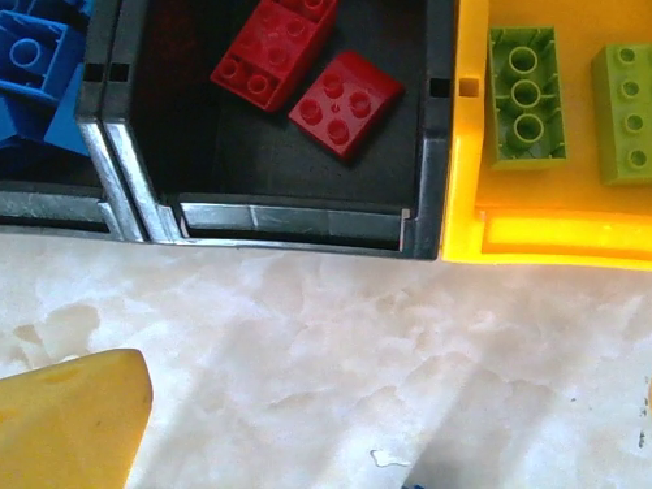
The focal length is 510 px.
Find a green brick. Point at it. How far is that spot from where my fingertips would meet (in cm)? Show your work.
Where the fingertips would meet: at (401, 375), depth ~ 9.3 cm
Green brick: at (523, 79), depth ~ 23.4 cm
Ahead = object depth - fingertip depth = 23.4 - 9.3 = 14.1 cm
Right of the fingertips ~ 5.7 cm
Down from the fingertips ~ -8.2 cm
Distance = sqrt(ahead**2 + right**2 + down**2) = sqrt(14.1**2 + 5.7**2 + (-8.2)**2) = 17.3 cm
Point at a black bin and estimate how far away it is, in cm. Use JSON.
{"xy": [220, 171], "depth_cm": 24.7}
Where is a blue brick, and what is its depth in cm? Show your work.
Position in the image: (31, 53)
Edges: (20, 93), (43, 20)
Span in the image = sqrt((43 - 20)**2 + (93 - 20)**2) = 77 px
Real span ~ 3.4 cm
Depth = focal length * real span / span in the image = 510 * 3.4 / 77 = 22.5 cm
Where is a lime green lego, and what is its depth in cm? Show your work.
Position in the image: (642, 150)
Edges: (633, 45), (645, 184)
Span in the image = sqrt((645 - 633)**2 + (184 - 45)**2) = 140 px
Real span ~ 6.3 cm
Depth = focal length * real span / span in the image = 510 * 6.3 / 140 = 22.9 cm
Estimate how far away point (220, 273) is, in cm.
24.2
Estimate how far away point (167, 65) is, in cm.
19.9
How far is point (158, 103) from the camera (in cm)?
19.3
